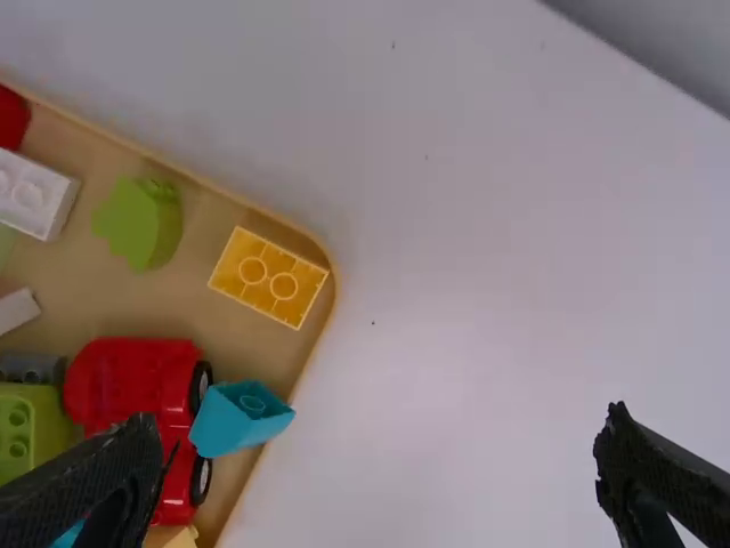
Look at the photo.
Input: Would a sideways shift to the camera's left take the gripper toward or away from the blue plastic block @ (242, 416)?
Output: Toward
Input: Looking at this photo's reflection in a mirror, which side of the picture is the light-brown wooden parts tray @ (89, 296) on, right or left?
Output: Right
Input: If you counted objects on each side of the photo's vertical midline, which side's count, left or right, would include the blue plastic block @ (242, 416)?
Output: Left
